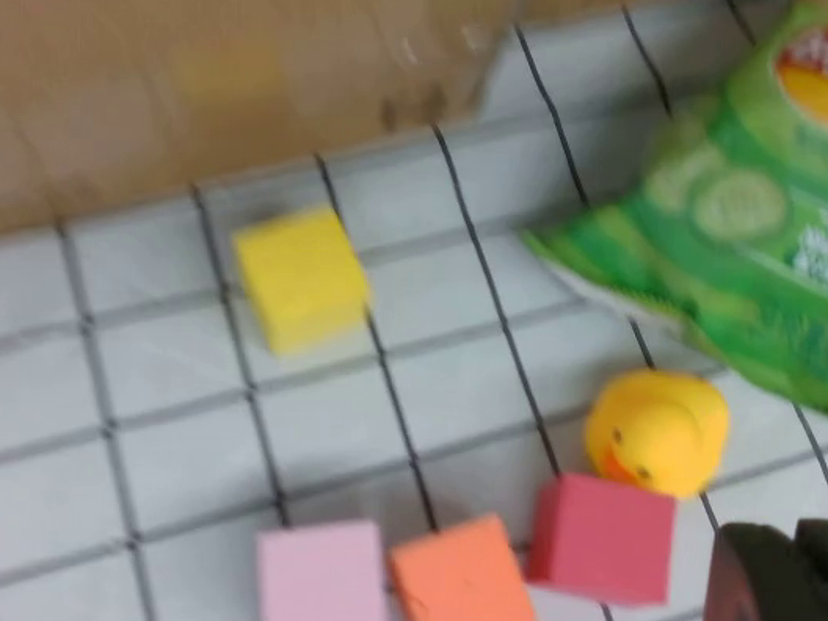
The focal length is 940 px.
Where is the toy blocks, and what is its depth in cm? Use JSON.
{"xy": [453, 574], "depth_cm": 30.2}
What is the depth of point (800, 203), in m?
0.334
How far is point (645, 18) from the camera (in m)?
0.432
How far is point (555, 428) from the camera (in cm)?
36.1
